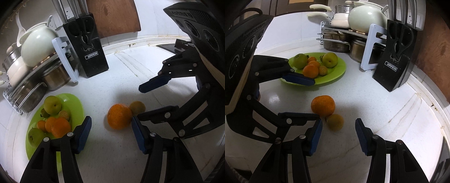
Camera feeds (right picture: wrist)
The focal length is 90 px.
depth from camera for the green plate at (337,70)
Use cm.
24.2 cm.

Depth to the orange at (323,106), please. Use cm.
Approximately 13.1 cm.

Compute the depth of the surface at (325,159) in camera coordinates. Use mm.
Roughly 104 mm from the viewpoint.

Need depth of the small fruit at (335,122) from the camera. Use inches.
About 5.0 in.

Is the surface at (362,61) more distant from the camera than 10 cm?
yep

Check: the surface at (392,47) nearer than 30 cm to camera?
yep

